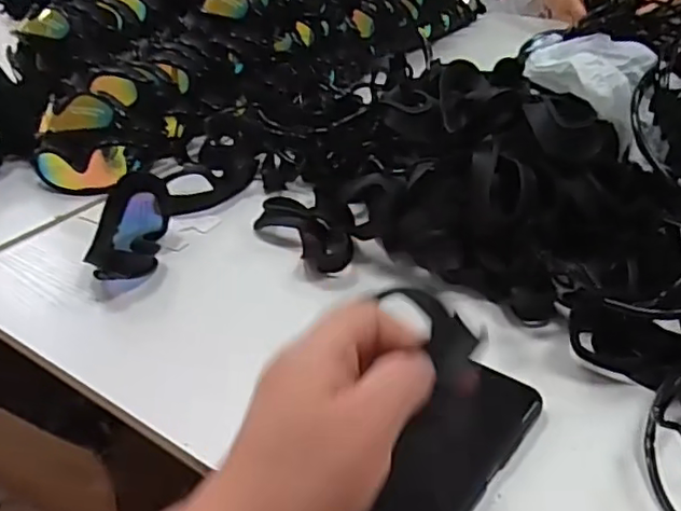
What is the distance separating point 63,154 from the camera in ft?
2.36

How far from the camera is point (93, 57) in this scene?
34.27 inches

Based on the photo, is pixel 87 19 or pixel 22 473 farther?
pixel 22 473

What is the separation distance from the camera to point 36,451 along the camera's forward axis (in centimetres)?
129.0

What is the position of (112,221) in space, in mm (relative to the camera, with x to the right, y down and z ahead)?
(-229, -34, 652)

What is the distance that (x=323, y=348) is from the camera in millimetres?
265

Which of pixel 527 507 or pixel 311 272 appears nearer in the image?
pixel 527 507

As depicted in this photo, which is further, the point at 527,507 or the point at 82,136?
the point at 82,136

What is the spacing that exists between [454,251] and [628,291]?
14.4 centimetres

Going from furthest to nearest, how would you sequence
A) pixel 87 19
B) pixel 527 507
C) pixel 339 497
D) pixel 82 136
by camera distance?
pixel 87 19 → pixel 82 136 → pixel 527 507 → pixel 339 497

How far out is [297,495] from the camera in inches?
9.49

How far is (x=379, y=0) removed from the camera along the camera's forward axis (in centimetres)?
105.6

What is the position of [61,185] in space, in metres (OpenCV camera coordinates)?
(-0.315, -0.079, 0.734)

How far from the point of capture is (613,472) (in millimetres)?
404

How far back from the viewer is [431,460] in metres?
0.43

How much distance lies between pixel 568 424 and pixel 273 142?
0.45 meters

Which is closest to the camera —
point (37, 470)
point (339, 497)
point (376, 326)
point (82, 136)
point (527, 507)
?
point (339, 497)

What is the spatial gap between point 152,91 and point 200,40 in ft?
0.46

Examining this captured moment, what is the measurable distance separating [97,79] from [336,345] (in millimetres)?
611

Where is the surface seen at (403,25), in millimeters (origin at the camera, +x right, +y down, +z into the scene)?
(107, -392, 1105)

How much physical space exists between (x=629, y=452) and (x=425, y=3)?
945 millimetres

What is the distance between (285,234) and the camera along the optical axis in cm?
66.3

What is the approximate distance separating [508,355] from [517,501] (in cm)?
12.5
